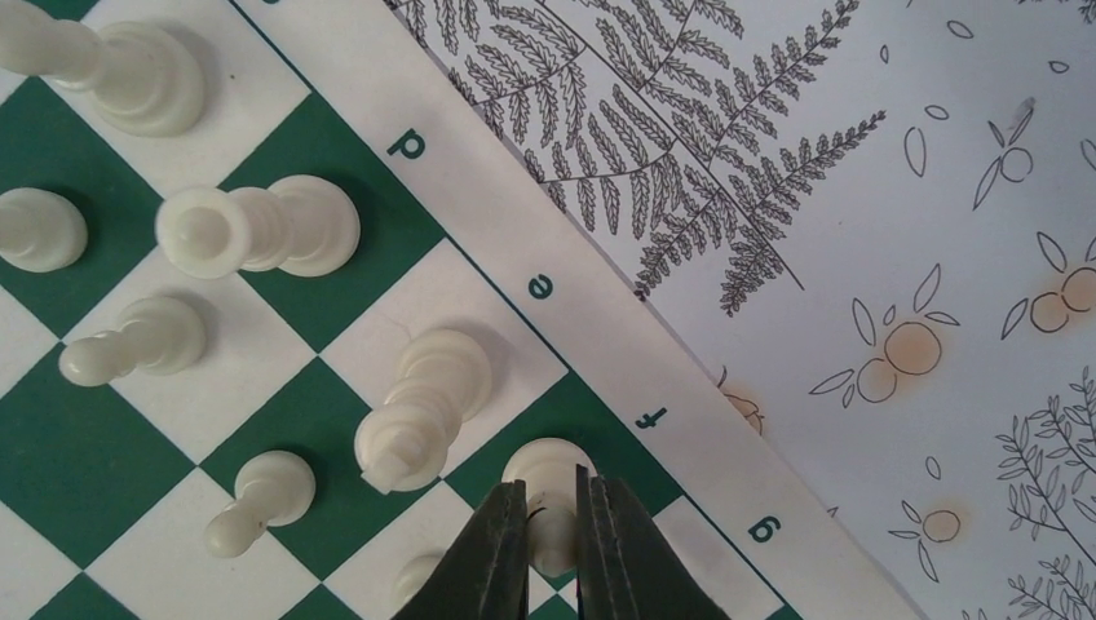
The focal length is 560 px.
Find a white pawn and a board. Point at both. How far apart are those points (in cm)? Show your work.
White pawn: pixel (275, 481), depth ≈ 11.1 cm
Board: pixel (127, 451), depth ≈ 11.7 cm
Gap across the image ≈ 3.5 cm
Depth gap = 11.7 - 11.1 = 0.6 cm
Straight-line distance = sqrt(gap across the image^2 + depth gap^2) = sqrt(3.5^2 + 0.6^2) = 3.6 cm
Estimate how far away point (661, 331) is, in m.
0.115
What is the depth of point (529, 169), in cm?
11.0
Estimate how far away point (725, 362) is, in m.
0.117
